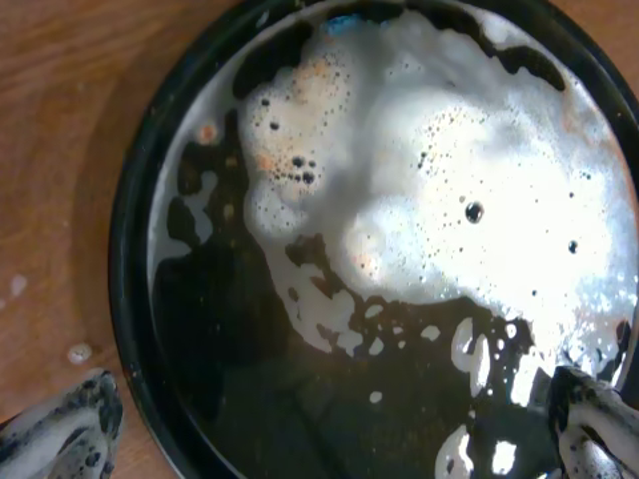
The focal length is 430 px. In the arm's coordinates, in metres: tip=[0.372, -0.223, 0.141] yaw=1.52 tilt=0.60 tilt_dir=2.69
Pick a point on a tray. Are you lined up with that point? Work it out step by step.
Tray: at (242, 359)
Where the gripper would land if lowered vertically: (262, 325)
Error right in the picture ≈ -0.010 m
Error up in the picture ≈ -0.018 m
Picture right, in the arm's axes = (cos(yaw), sin(yaw)) = (cos(1.52), sin(1.52)) = (0.051, 0.999)
Picture up, in the arm's axes = (-sin(yaw), cos(yaw)) = (-0.999, 0.051)
Move = error right * picture right + error up * picture up = -0.010 * (0.051, 0.999) + (-0.018) * (-0.999, 0.051) = (0.017, -0.011) m
Target = tip + move = (0.372, -0.223) + (0.017, -0.011) = (0.389, -0.234) m
Length of the move = sqrt(0.017^2 + (-0.011)^2) = 0.02025 m
Lined up (within 0.02 m)? 0.02025 >= 0.02, so no
